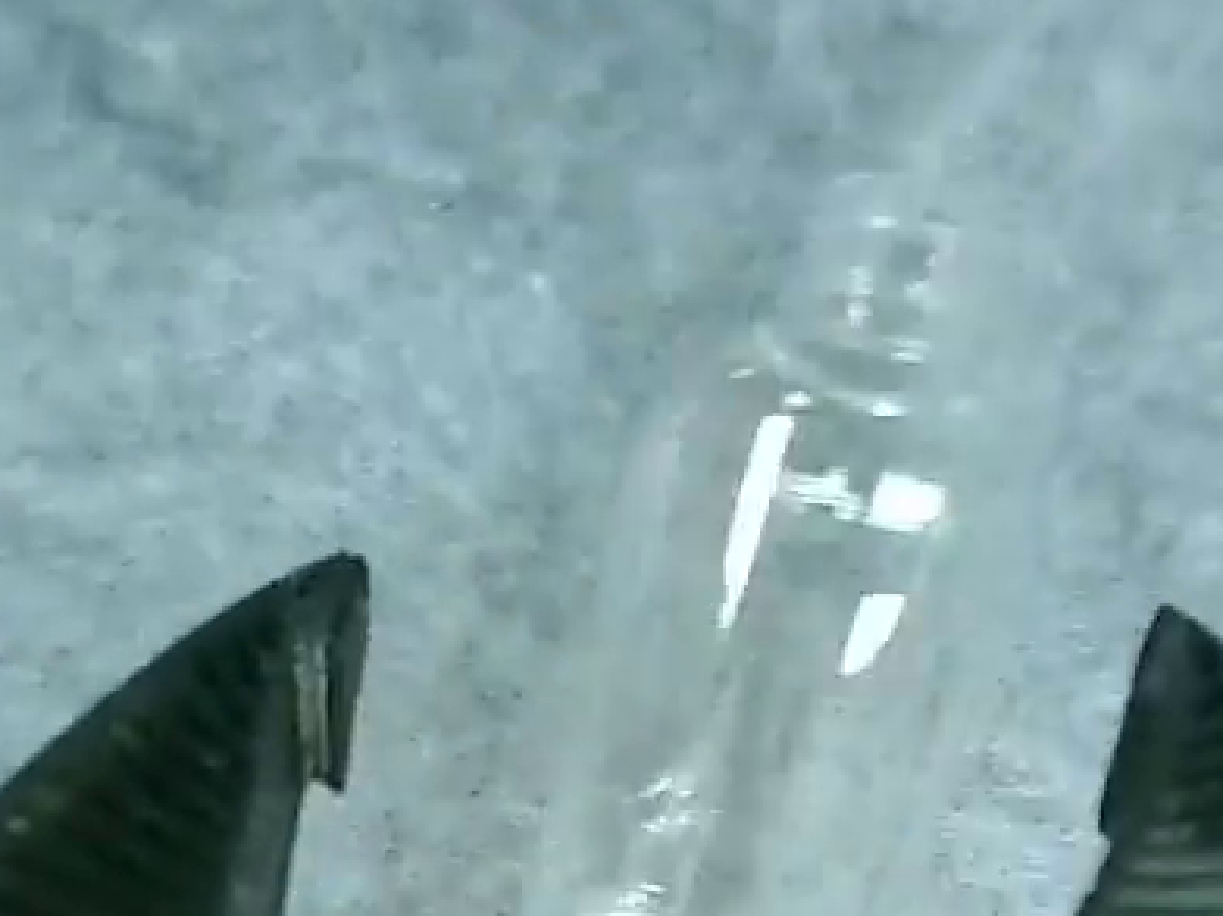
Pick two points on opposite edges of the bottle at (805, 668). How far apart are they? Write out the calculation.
Actual size: about 5.0 cm
Edges: (595, 597), (968, 724)
Size in pixels = sqrt((968 - 595)^2 + (724 - 597)^2) = 394 px
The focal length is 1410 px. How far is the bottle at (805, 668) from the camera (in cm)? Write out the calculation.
Depth = focal length * actual size / size in pixels = 1410 * 5.0 / 394 = 17.9 cm
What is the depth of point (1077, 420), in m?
0.159
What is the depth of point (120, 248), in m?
0.155
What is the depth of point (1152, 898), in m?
0.081
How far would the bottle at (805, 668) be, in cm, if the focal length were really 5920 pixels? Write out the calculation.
Depth = focal length * actual size / size in pixels = 5920 * 5.0 / 394 = 75.1 cm
